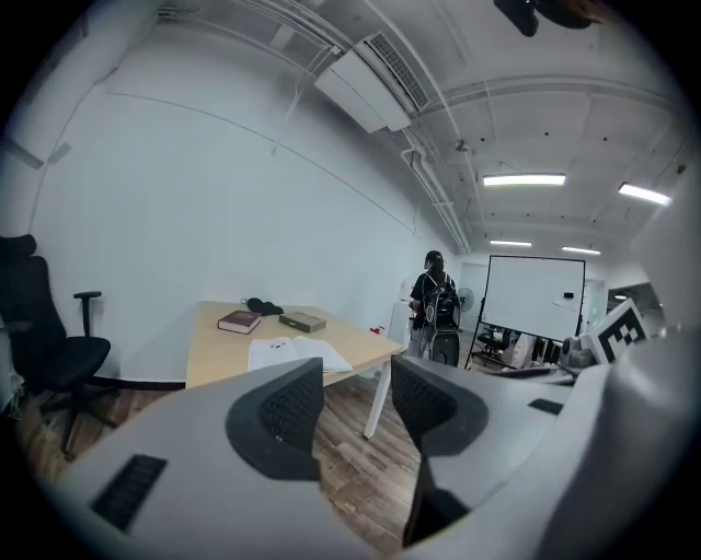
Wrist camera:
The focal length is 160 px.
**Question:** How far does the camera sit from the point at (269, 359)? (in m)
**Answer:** It's roughly 0.50 meters from the lens.

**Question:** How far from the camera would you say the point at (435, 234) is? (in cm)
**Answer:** Estimated at 383 centimeters.

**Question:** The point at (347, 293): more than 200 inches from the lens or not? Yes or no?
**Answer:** No

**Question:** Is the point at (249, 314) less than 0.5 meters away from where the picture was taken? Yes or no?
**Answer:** No

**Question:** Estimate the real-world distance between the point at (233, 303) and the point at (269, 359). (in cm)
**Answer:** Just about 84 centimeters.

